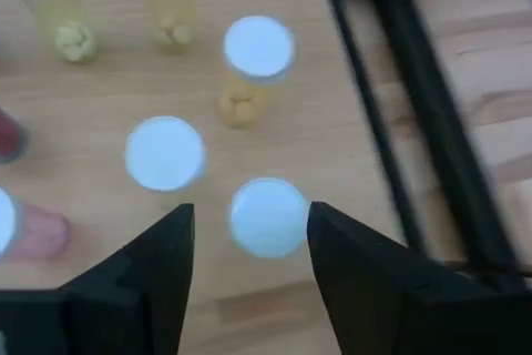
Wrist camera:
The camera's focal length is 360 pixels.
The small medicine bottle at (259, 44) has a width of 23 mm.
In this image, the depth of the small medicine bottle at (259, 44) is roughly 138 mm.
